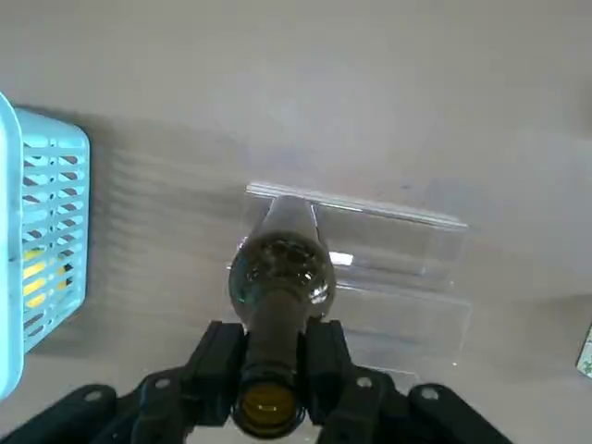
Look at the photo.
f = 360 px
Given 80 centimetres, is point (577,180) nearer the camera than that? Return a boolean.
true

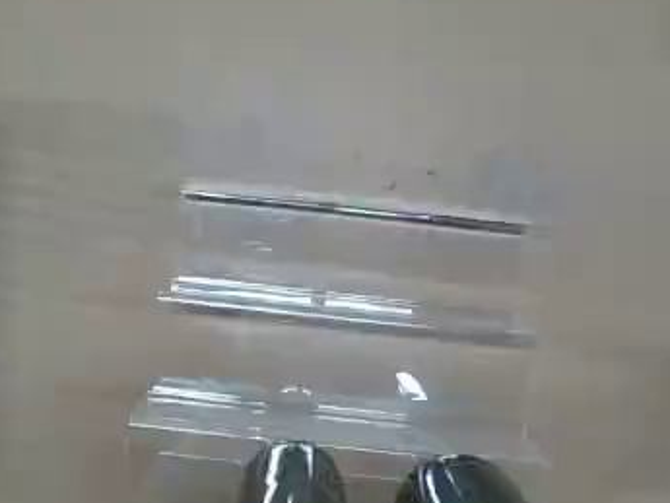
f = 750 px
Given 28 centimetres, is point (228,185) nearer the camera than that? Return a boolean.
false

